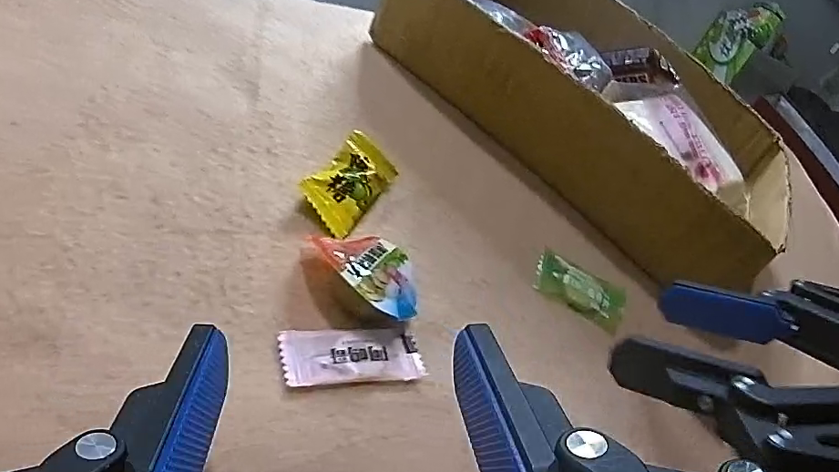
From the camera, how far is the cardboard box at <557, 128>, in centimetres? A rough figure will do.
26 cm.
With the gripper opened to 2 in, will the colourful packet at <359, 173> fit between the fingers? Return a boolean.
True
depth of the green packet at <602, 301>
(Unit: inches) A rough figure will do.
Roughly 9 in from the viewpoint.
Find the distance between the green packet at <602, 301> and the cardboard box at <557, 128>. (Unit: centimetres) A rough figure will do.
Estimated: 9 cm.
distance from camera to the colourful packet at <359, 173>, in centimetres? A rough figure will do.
Close to 23 cm.
